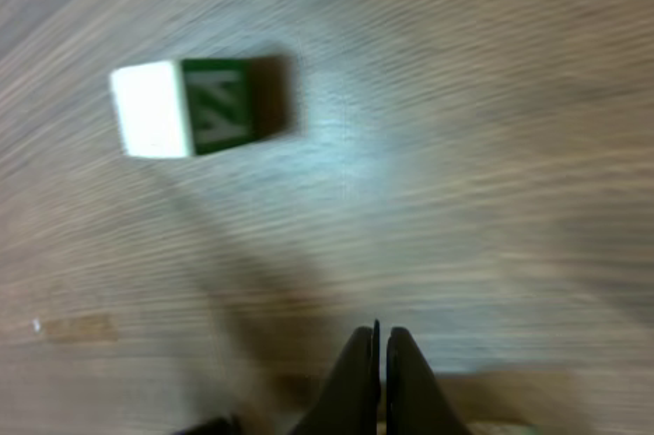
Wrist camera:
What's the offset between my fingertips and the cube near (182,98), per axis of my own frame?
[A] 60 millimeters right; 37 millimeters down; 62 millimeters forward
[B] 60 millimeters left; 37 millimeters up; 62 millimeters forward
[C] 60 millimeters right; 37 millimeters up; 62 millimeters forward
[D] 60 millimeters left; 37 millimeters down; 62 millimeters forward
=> B
